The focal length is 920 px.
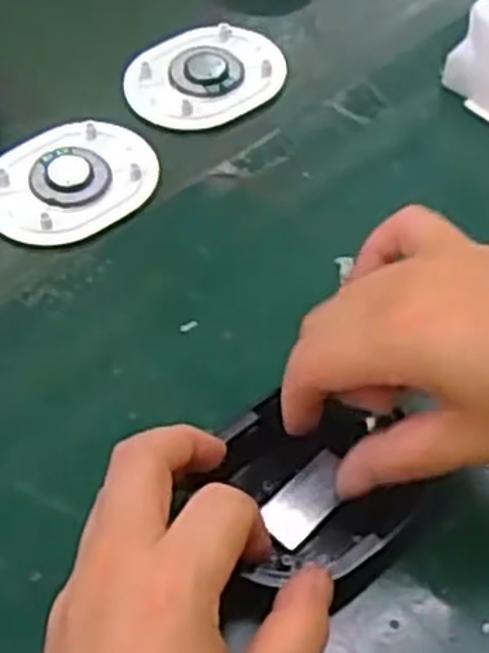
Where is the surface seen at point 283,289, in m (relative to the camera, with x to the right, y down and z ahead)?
(0.018, -0.016, 0.427)

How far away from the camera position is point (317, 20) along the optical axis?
0.546 metres

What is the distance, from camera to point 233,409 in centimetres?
38.3

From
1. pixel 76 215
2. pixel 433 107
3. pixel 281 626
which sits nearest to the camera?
pixel 281 626

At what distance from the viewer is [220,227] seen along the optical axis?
1.448 ft

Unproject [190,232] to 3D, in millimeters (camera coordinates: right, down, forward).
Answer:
(-25, -44, 437)

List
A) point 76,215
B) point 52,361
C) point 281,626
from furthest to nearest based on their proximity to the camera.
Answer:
point 76,215
point 52,361
point 281,626

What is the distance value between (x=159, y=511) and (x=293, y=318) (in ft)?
0.489

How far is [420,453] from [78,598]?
124 mm

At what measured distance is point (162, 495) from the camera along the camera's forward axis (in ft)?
0.963

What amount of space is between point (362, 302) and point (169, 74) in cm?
24.3

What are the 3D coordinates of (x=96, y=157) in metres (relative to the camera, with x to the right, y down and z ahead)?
(-0.075, -0.084, 0.469)

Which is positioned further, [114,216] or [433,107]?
[433,107]

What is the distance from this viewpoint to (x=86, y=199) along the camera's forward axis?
456mm

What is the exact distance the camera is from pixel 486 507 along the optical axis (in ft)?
1.183

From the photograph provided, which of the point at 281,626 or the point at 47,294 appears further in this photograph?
the point at 47,294

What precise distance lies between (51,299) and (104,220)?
2.33 inches

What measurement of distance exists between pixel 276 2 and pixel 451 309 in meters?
0.326

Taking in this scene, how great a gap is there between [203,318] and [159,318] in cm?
2.0

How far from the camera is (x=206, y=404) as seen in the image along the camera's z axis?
0.384 metres

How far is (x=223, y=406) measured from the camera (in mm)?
383

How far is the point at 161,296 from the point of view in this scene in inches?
16.34

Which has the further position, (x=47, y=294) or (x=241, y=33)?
(x=241, y=33)
